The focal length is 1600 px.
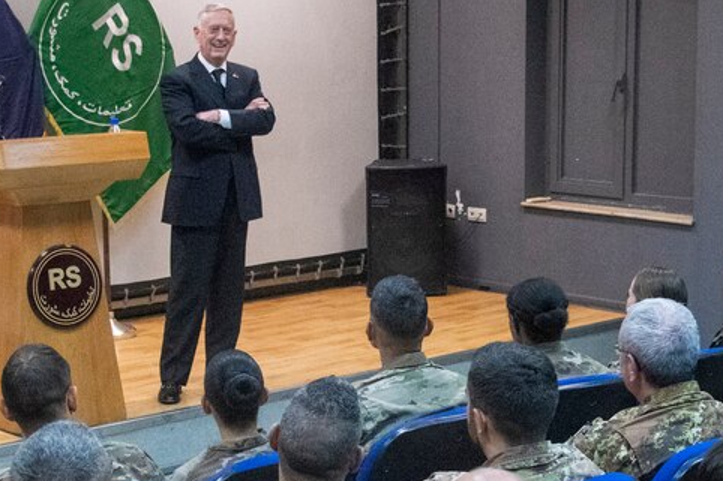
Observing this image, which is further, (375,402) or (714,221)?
(714,221)

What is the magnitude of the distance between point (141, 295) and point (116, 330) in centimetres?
52

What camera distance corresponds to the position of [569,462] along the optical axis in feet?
10.6

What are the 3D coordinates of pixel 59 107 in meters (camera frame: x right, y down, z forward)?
(-1.47, -0.65, 7.76)

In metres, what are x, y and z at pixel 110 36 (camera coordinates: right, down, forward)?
(-1.24, -1.00, 7.90)

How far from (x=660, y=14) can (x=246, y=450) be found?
17.9ft

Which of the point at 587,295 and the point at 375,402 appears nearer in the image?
the point at 375,402

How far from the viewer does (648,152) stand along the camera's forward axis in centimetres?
867

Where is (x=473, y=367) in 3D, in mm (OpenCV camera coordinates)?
(229, 263, 3322)

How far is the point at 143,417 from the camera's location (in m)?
6.09

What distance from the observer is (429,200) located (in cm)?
894

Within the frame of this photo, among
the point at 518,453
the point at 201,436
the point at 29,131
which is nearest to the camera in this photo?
the point at 518,453

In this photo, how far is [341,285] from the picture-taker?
921 centimetres

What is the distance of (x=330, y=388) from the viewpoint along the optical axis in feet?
9.69

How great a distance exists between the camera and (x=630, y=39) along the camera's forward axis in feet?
28.3

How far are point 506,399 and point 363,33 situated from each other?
624 cm

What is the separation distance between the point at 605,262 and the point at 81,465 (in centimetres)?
637

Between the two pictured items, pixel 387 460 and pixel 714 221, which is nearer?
pixel 387 460

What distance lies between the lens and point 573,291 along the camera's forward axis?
8847 millimetres

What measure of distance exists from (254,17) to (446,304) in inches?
73.3

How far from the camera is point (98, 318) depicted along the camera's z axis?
5.91 metres

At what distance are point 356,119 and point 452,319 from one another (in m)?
1.56

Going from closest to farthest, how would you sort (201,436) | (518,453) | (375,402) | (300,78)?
(518,453) < (375,402) < (201,436) < (300,78)
